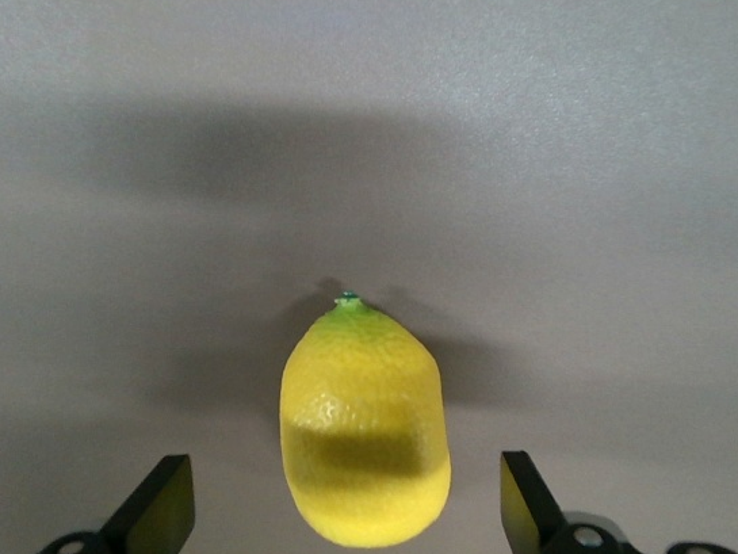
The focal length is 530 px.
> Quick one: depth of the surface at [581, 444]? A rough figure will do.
219 millimetres
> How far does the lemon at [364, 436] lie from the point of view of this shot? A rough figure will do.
161 millimetres
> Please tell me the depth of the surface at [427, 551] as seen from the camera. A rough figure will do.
241 millimetres
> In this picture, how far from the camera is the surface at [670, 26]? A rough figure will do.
171 millimetres
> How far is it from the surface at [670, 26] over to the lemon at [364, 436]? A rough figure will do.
169 millimetres
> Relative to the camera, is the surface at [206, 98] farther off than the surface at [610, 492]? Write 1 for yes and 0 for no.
0
